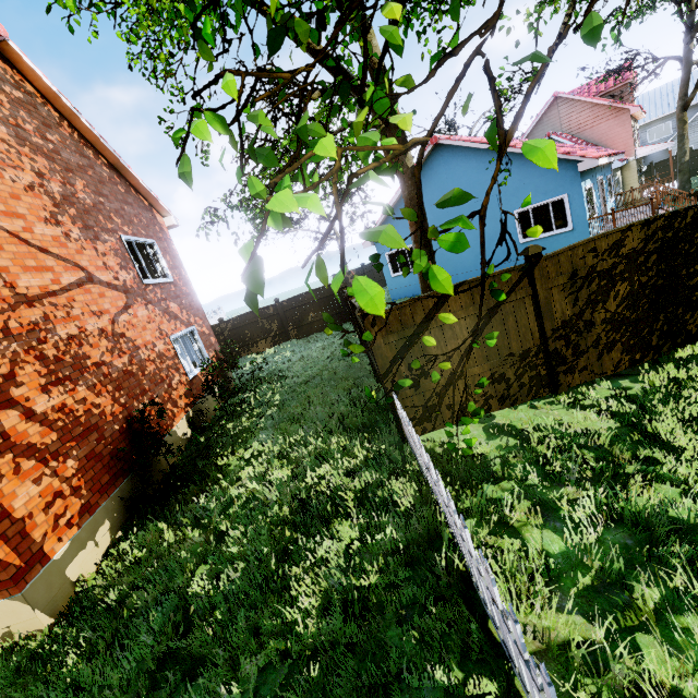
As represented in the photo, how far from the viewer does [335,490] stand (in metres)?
5.05

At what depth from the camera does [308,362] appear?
1329cm

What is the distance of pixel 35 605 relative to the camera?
4.54m

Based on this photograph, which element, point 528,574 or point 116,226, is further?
point 116,226

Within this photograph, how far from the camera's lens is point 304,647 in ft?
10.8

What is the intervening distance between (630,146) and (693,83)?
23.5 meters

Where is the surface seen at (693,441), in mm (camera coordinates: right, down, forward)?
(4140, 1109, 4199)

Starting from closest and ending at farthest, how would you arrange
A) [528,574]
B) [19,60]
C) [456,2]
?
[456,2] → [528,574] → [19,60]

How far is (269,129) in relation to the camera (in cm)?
165

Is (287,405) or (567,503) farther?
(287,405)

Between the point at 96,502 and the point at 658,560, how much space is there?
7643mm

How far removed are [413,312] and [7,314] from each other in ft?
21.2

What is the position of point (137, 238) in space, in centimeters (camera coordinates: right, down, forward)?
(-626, -329, 1036)

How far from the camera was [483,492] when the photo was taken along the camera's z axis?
14.8ft

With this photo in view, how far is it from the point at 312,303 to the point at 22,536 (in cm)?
1482

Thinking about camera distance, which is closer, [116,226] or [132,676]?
[132,676]

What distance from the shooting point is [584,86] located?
1018 inches

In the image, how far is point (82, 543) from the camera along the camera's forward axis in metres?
5.45

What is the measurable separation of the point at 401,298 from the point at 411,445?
15.5m

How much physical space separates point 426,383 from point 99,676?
5.51 meters

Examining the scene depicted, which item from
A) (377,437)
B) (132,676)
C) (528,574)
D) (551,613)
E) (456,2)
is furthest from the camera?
(377,437)

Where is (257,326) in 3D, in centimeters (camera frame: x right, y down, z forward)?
(-484, -119, 1853)

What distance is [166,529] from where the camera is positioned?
5832 mm
